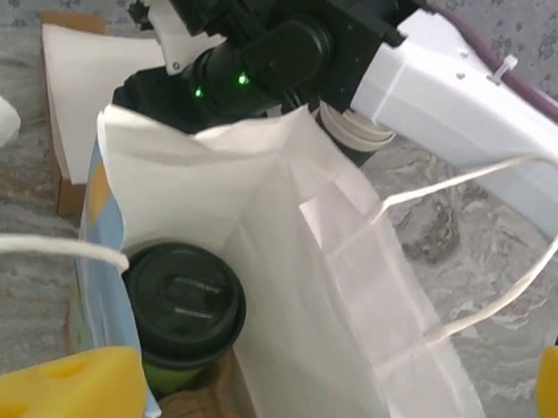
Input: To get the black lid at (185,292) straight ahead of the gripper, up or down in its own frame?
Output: down
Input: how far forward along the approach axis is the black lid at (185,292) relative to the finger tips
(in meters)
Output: 0.199 m
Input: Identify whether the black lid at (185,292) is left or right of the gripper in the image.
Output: left
